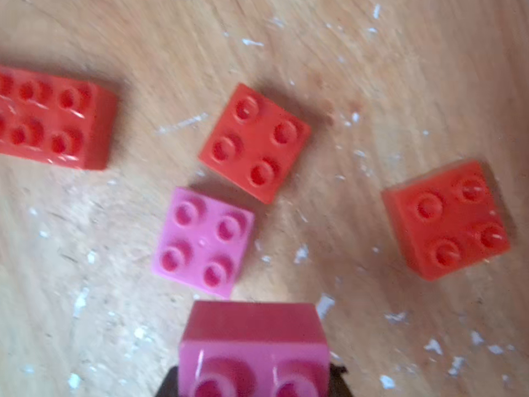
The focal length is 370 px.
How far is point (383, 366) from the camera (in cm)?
14.9
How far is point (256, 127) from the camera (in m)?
0.137
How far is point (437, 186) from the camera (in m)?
0.135
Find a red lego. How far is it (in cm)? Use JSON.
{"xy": [34, 116], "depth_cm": 14.4}
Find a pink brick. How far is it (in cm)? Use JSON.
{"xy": [255, 353], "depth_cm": 7.7}
